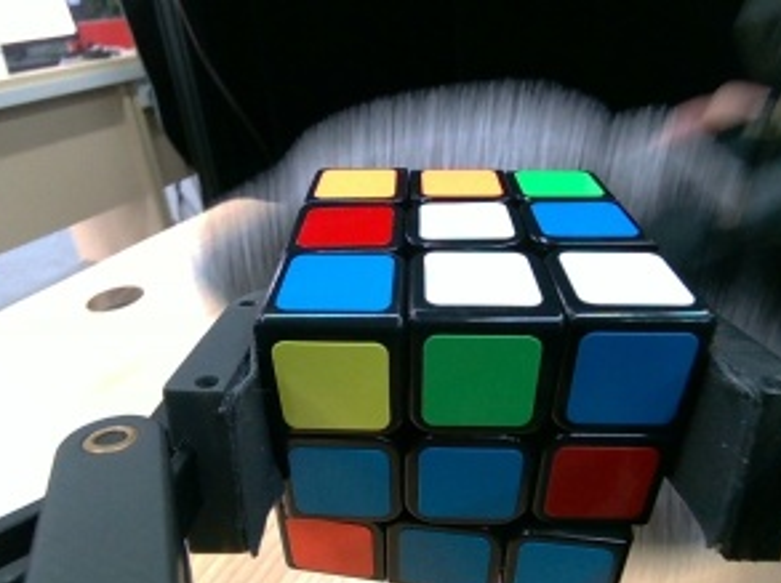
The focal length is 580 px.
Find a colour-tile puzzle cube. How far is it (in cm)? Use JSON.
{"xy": [483, 331], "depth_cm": 7.5}
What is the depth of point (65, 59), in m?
1.85
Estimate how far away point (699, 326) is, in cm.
7.4
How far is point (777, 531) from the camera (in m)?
0.07
